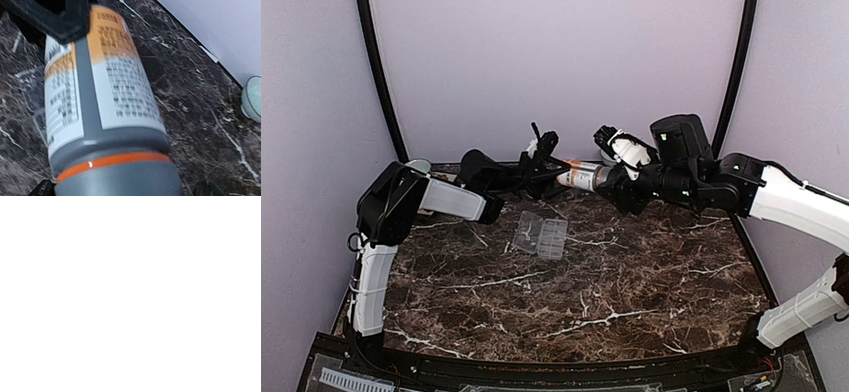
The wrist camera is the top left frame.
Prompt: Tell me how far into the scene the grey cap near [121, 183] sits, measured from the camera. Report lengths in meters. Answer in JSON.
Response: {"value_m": 0.073}

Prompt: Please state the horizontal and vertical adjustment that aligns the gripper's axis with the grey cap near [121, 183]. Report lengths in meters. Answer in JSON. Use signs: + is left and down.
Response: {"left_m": 0.001, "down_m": -0.022}

